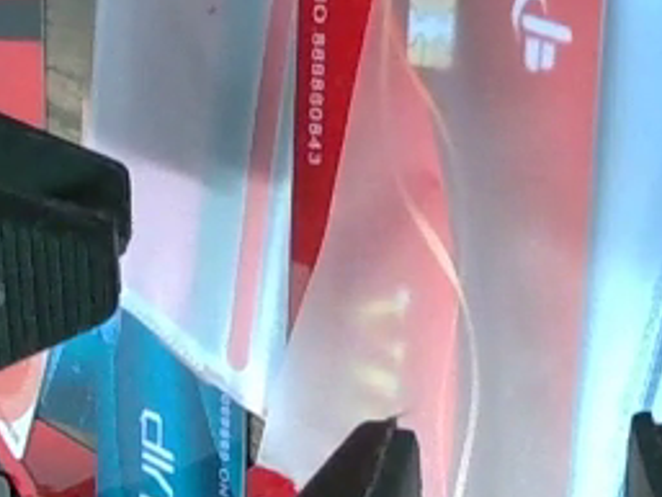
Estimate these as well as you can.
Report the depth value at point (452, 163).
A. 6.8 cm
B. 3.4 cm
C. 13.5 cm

C

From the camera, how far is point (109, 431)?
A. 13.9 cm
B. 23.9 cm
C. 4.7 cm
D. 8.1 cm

B

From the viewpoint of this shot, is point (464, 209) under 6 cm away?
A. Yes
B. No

B

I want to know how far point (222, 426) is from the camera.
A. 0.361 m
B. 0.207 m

B

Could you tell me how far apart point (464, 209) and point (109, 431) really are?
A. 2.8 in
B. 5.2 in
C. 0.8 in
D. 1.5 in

B

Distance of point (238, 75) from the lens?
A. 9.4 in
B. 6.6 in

B

